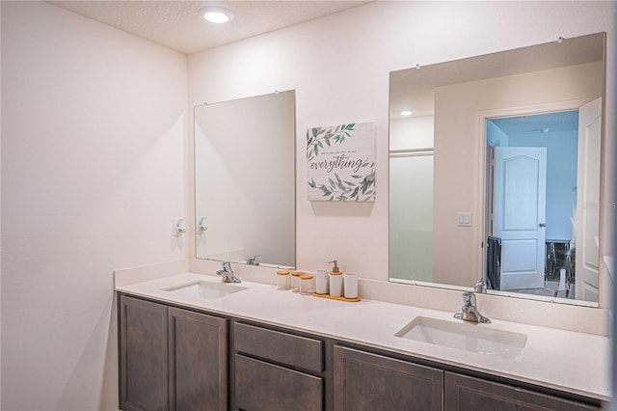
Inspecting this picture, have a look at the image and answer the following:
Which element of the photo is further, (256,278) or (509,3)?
(256,278)

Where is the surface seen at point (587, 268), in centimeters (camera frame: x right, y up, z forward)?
(112, -25, 163)

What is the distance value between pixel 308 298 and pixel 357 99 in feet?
3.60

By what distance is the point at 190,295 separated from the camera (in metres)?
2.54

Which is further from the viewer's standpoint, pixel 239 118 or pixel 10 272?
pixel 239 118

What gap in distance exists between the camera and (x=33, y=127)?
206 centimetres

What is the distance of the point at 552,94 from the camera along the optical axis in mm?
1671

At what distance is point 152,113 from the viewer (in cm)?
265

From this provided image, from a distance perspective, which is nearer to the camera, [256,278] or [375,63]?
[375,63]

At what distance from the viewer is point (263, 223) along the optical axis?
2.55m

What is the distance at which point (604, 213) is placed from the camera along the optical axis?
1575 mm

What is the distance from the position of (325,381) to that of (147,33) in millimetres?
2241

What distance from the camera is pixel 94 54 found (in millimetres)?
2326

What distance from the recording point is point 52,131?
213 cm

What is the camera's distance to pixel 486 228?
6.04 ft

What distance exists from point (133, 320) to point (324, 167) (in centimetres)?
142

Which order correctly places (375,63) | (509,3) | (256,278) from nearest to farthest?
1. (509,3)
2. (375,63)
3. (256,278)

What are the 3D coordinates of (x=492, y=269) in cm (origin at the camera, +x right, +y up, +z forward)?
(83, -29, 183)

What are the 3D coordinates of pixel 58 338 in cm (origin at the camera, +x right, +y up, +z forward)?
(-134, -71, 217)

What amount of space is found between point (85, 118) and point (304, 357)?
1773mm

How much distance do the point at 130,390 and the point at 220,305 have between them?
90cm

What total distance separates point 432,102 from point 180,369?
1.89 meters

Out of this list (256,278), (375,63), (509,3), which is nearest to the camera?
(509,3)
